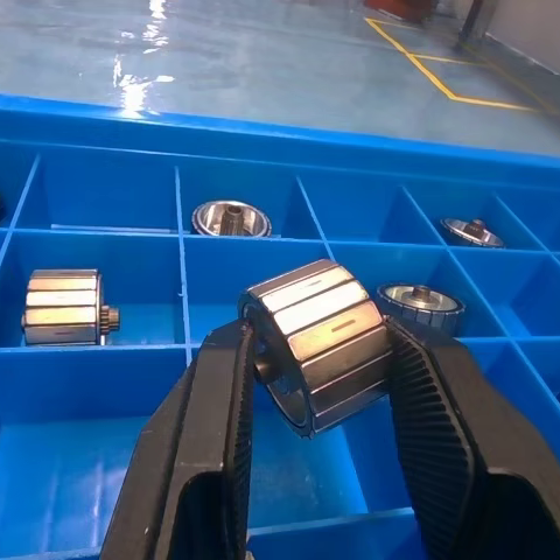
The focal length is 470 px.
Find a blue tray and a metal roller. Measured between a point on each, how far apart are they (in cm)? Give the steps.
Blue tray: at (16, 434), depth ≈ 13.5 cm
Metal roller: at (65, 309), depth ≈ 14.0 cm
Gap across the image ≈ 3.9 cm
Depth gap = 14.0 - 13.5 = 0.5 cm
Total distance = √(gap across the image² + depth gap²) = √(3.9² + 0.5²) = 3.9 cm
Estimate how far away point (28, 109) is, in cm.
16.4
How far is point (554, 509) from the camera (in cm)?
5.6
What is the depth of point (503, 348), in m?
0.16
